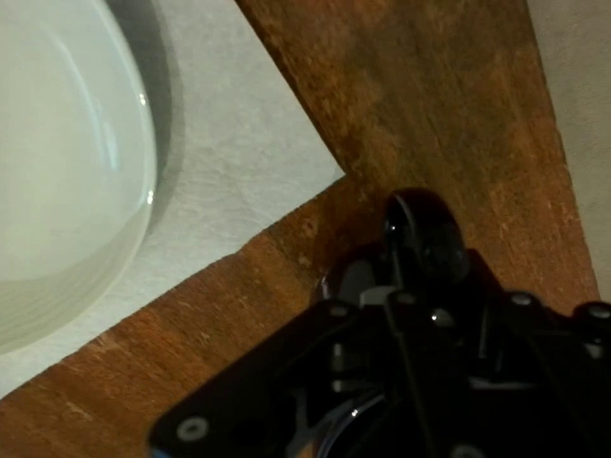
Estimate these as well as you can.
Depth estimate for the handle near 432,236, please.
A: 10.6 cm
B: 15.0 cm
B
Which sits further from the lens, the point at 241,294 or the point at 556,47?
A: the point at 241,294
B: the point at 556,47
B
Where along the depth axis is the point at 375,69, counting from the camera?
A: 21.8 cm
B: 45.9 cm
A
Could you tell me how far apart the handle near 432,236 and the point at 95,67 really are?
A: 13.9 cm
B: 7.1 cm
A
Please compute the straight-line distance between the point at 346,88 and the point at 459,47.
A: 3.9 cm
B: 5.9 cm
B
